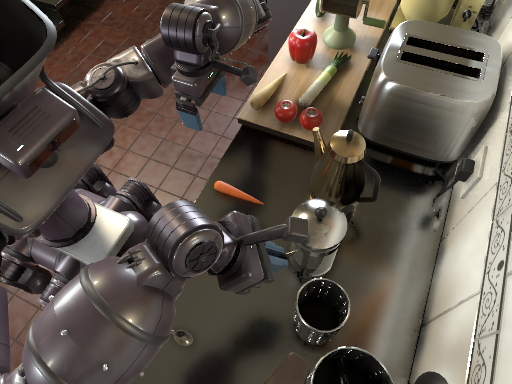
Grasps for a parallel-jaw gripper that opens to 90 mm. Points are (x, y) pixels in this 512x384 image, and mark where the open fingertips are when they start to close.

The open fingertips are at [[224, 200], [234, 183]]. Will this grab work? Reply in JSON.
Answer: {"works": true}

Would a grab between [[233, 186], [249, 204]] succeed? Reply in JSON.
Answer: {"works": false, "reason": "slips"}

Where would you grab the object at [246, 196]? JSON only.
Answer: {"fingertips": [[219, 197], [242, 185]]}

